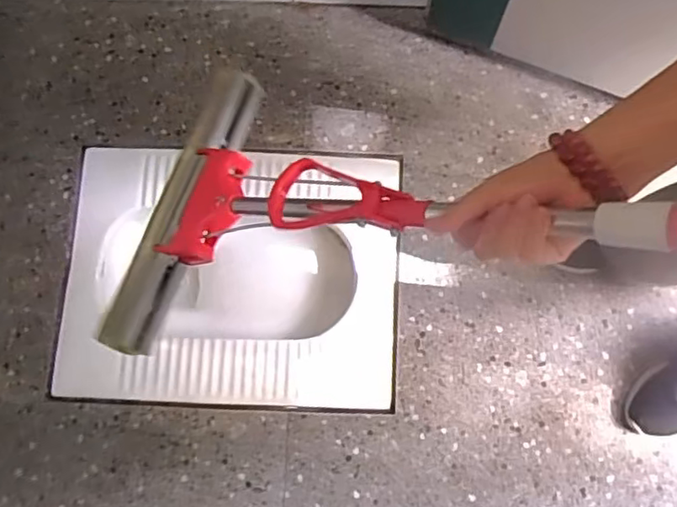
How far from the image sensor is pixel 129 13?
3.866 feet

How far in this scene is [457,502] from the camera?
95.7cm

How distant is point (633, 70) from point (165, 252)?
79.4cm

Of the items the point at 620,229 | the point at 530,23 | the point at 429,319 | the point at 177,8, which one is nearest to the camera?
the point at 620,229

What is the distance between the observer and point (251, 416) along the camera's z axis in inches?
39.28

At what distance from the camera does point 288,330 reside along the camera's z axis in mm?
1132

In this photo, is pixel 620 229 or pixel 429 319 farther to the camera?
pixel 429 319

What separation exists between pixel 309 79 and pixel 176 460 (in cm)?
69.8

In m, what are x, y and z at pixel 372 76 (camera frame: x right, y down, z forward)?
(0.064, -0.325, 1.120)

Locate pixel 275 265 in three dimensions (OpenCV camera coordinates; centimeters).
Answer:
(-11.8, 2.2, 114.4)

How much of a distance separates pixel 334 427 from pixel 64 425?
0.441 meters

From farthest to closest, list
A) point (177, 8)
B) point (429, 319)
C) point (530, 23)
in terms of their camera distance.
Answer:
point (177, 8)
point (429, 319)
point (530, 23)

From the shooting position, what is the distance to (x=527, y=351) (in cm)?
100.1

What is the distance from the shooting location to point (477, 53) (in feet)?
3.646

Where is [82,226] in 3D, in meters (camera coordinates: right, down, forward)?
(-0.453, -0.048, 1.090)

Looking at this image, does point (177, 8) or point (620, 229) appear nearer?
point (620, 229)

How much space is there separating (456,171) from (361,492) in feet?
1.837

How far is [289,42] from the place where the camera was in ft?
3.757

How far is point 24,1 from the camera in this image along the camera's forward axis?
47.19 inches

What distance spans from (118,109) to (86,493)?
0.666 m

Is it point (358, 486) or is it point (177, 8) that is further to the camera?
point (177, 8)

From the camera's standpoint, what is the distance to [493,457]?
0.969 meters

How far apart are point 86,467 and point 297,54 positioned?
0.802m
